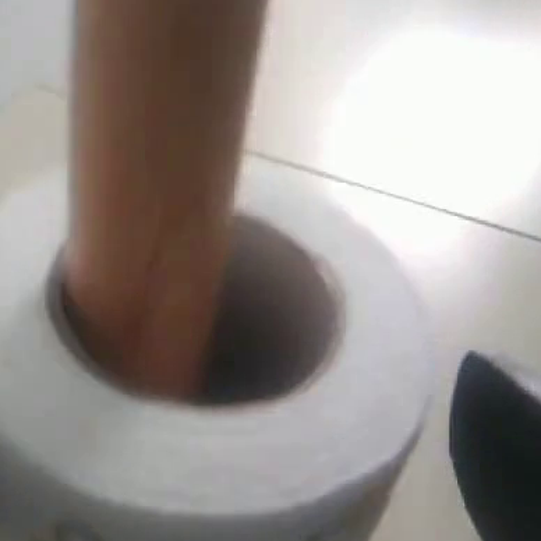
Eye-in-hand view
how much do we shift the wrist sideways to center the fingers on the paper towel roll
Probably 12 millimetres left.
